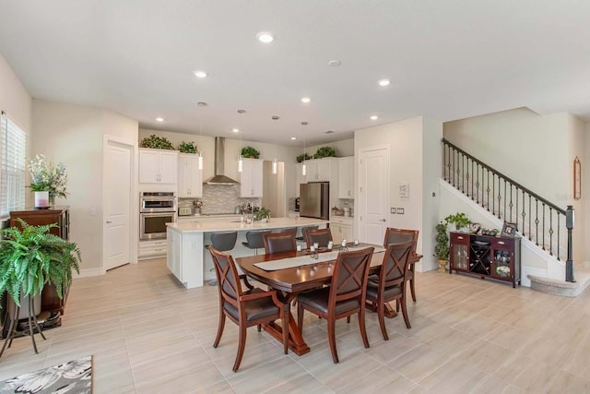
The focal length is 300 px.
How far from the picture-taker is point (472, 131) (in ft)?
20.9

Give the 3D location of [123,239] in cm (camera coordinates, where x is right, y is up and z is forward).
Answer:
(-335, -83, 588)

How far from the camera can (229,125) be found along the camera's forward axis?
20.9 feet

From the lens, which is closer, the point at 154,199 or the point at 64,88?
the point at 64,88

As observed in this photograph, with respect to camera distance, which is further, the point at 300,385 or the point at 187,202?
the point at 187,202

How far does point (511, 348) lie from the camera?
2.84 m

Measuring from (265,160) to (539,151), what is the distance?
6057 mm

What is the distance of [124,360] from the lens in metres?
2.62

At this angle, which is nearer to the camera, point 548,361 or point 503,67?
point 548,361

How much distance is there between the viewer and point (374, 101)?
4648mm

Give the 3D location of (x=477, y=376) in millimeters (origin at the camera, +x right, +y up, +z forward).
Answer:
(1465, -1432, 2404)

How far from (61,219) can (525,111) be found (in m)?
7.64

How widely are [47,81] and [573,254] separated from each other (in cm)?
869

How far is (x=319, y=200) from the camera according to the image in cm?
782

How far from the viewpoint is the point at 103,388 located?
7.34 feet

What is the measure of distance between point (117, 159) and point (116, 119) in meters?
0.73

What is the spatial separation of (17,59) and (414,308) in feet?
17.8

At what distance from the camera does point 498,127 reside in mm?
6012

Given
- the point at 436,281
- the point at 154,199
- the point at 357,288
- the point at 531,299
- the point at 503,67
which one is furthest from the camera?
the point at 154,199

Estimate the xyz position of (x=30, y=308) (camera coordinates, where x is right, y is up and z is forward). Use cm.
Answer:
(-256, -108, 291)

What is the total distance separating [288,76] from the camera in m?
3.66

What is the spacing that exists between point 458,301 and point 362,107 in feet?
10.5

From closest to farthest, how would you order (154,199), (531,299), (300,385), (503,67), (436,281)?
(300,385)
(503,67)
(531,299)
(436,281)
(154,199)
